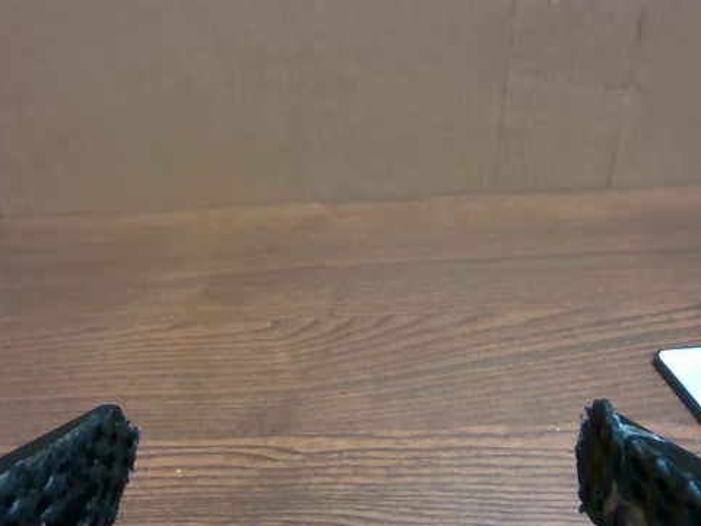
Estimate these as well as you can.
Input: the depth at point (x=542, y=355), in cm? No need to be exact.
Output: about 35 centimetres
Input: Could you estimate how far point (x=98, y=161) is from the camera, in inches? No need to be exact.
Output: about 24 inches
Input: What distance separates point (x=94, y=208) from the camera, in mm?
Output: about 649 millimetres
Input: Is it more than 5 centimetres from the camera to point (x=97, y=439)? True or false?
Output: true
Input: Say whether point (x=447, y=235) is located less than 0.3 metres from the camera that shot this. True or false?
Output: false
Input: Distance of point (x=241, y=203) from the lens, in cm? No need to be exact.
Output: about 64 centimetres
